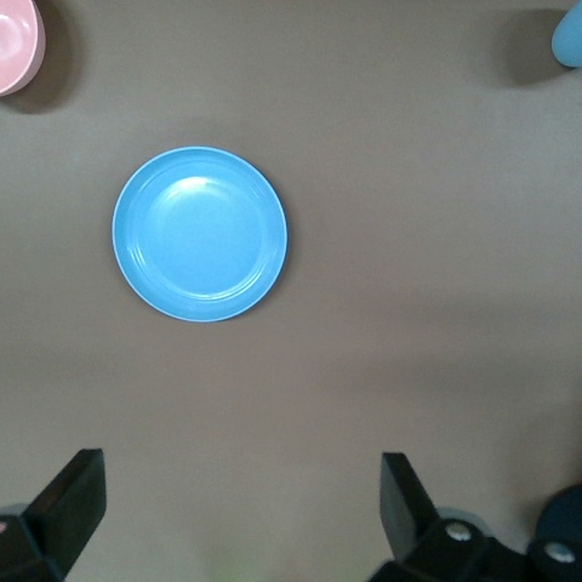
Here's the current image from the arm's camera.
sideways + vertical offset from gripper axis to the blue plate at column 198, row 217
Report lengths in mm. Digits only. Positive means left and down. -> [+78, -102]
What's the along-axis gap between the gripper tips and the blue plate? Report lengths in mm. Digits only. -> 396
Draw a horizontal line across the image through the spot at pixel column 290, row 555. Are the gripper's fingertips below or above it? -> above
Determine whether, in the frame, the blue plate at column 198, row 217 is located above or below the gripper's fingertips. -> above
